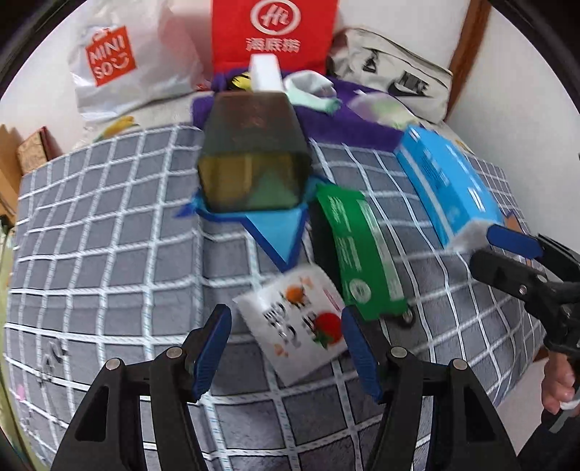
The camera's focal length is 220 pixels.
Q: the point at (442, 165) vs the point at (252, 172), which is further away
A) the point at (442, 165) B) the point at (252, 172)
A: A) the point at (442, 165)
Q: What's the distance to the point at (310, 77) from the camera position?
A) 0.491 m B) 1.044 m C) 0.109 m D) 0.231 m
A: D) 0.231 m
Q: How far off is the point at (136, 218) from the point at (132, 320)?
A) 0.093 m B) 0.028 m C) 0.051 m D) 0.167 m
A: A) 0.093 m
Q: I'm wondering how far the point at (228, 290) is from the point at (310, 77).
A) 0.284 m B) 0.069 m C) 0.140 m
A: A) 0.284 m
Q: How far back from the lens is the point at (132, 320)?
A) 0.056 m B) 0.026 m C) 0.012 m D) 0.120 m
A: D) 0.120 m
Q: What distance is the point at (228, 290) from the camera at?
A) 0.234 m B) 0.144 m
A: B) 0.144 m
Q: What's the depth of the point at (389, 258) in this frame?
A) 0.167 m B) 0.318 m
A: A) 0.167 m
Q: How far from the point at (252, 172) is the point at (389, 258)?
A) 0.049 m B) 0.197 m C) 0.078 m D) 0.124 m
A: D) 0.124 m
